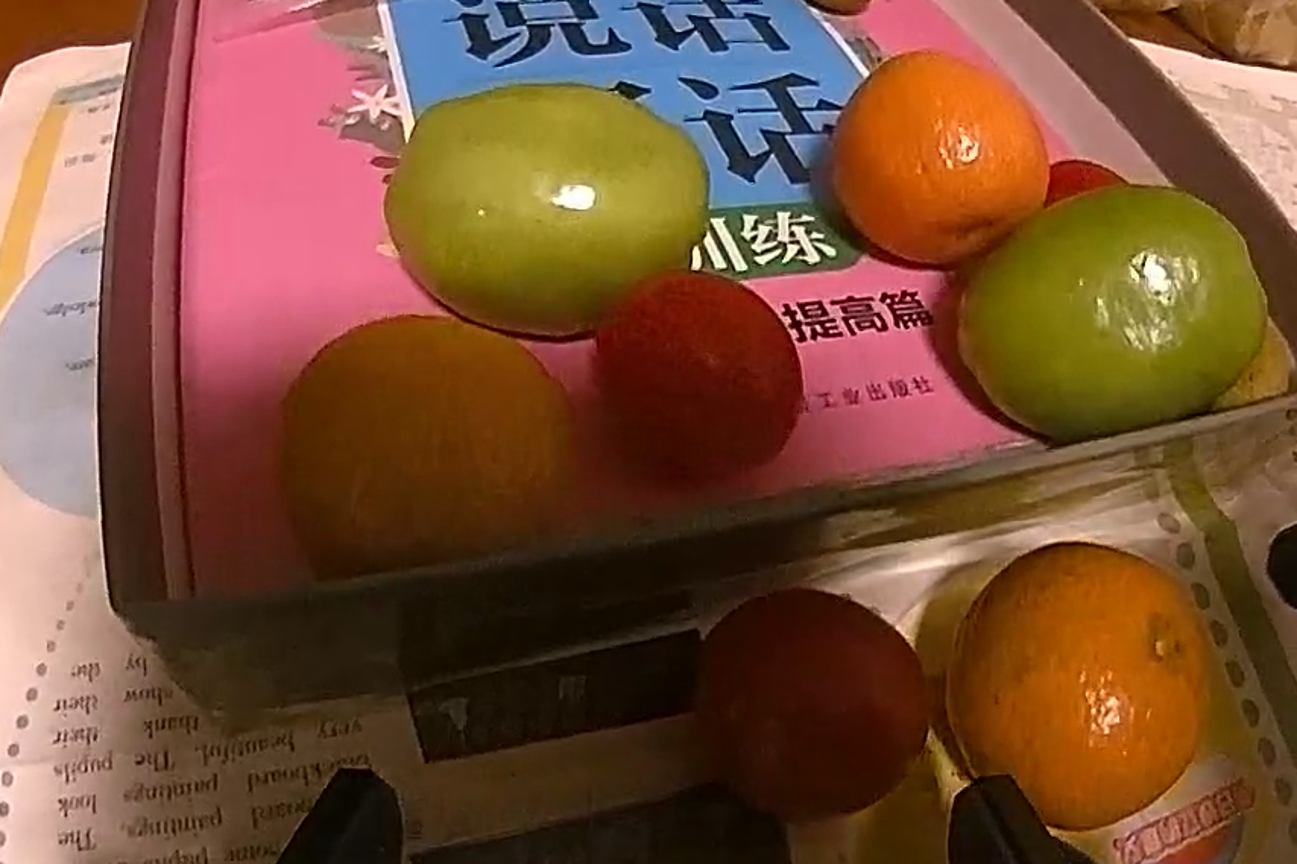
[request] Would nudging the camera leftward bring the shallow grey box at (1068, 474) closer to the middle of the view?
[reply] no
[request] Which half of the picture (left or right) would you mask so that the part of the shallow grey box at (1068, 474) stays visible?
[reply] left
